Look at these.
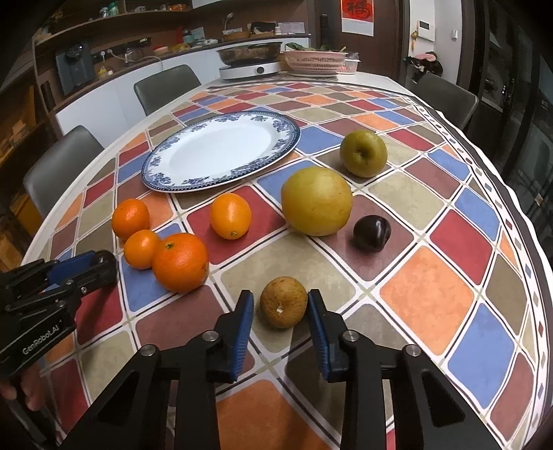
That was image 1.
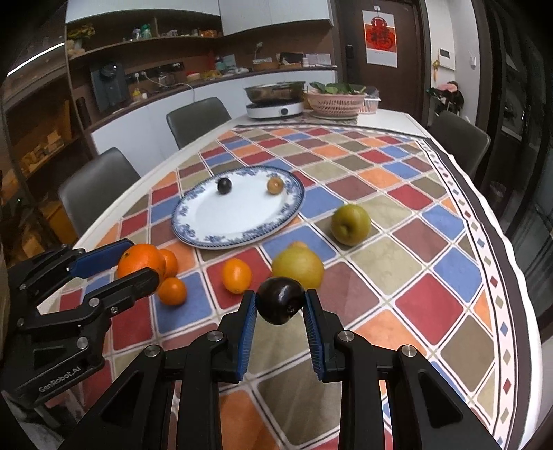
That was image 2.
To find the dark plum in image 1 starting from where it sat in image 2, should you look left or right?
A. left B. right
B.
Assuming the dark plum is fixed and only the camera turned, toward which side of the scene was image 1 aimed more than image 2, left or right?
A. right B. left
B.
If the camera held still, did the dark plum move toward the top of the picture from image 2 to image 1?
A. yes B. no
A.
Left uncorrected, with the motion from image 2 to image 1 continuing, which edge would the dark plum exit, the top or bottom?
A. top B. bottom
A.
